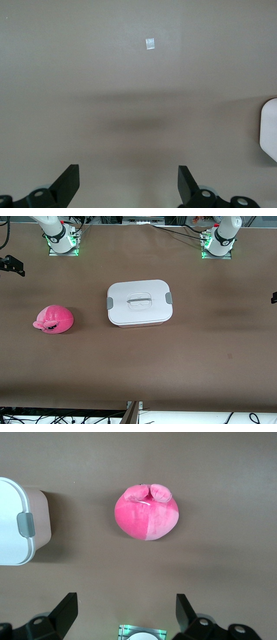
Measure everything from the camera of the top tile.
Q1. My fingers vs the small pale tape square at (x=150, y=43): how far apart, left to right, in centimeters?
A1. Just about 4.2 centimeters to the right.

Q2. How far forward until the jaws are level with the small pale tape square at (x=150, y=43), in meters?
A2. Approximately 0.368 meters.

